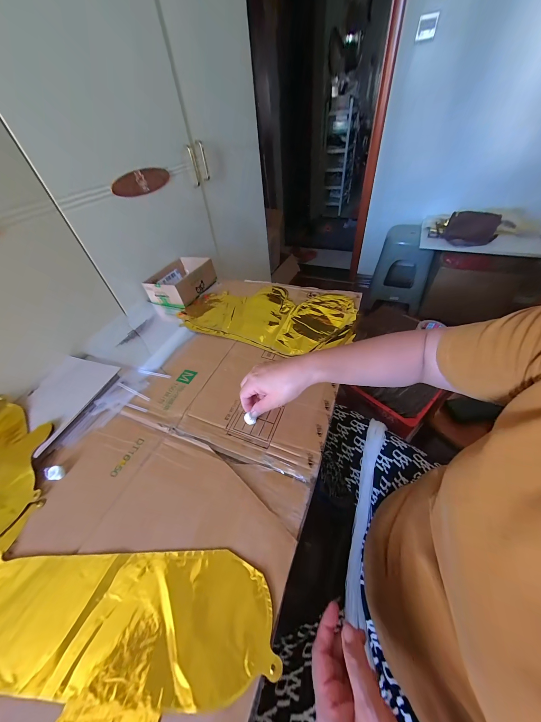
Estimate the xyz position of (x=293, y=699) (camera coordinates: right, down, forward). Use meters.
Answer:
(0.032, 0.477, 0.331)

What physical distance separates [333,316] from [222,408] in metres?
0.349

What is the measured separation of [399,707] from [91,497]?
477 mm

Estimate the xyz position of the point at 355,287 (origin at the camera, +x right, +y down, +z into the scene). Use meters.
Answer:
(0.813, -0.703, 2.256)

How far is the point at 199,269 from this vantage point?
722mm

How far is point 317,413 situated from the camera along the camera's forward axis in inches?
16.09

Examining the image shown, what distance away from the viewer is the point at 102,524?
0.313m

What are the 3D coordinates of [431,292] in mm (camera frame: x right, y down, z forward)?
(1235, -521, 1801)

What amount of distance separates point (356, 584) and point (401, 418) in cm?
42.6

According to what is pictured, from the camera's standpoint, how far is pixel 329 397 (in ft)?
1.416

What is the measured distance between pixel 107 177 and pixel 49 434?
42.93 inches

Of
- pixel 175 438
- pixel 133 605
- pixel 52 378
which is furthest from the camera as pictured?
pixel 52 378

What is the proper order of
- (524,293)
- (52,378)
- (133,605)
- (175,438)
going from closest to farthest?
1. (133,605)
2. (175,438)
3. (52,378)
4. (524,293)

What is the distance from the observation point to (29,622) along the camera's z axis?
0.256 meters

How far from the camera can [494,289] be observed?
5.435 ft

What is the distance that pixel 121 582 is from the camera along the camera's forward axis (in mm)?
272

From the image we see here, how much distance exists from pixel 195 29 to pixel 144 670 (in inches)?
43.11

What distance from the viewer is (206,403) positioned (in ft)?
1.444

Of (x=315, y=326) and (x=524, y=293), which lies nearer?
(x=315, y=326)

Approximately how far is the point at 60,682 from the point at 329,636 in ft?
0.863

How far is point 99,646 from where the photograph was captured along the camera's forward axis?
238 mm

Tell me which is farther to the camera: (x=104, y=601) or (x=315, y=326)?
(x=315, y=326)

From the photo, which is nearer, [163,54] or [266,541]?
[266,541]
